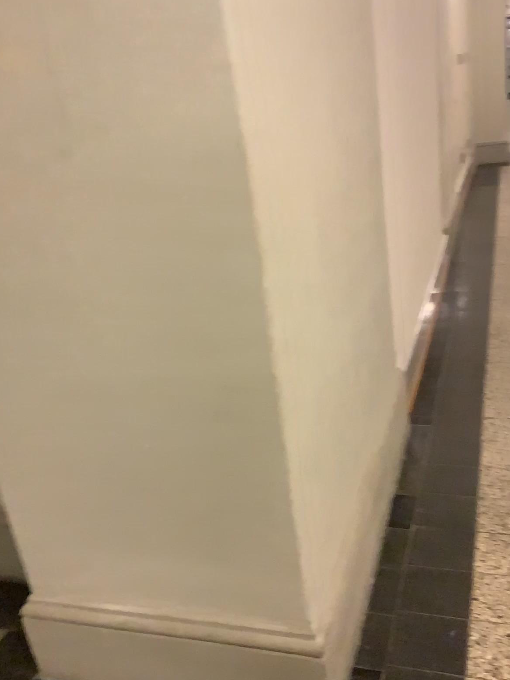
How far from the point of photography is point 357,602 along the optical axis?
6.57 feet

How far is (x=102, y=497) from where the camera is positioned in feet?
5.32

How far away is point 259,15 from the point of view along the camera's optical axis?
1445 millimetres

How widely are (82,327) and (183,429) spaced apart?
299mm

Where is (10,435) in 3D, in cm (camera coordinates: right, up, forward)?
(-57, -22, 164)

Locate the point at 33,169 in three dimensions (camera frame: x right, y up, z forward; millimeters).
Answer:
(-424, 325, 1347)

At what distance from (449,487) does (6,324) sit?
1650mm

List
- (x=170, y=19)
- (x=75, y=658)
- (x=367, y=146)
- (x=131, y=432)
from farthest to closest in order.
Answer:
(x=367, y=146) → (x=75, y=658) → (x=131, y=432) → (x=170, y=19)

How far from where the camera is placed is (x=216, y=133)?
4.00 feet

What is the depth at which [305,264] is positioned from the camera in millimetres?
1785

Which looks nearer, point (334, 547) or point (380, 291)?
point (334, 547)

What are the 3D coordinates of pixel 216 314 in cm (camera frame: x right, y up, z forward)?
(-7, 5, 135)

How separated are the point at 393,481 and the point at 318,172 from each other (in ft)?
3.98

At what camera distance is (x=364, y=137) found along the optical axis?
2813 millimetres

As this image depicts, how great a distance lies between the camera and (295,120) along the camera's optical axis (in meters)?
1.73

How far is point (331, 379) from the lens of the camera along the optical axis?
79.5 inches

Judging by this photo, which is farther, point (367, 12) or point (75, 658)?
point (367, 12)

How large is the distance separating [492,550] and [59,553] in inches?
50.3

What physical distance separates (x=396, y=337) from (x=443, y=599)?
1.85 m

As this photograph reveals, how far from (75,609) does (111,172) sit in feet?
3.68

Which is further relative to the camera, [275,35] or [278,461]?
[275,35]

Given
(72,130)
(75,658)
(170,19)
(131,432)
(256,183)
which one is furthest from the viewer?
(75,658)

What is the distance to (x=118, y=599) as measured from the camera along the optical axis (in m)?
1.73
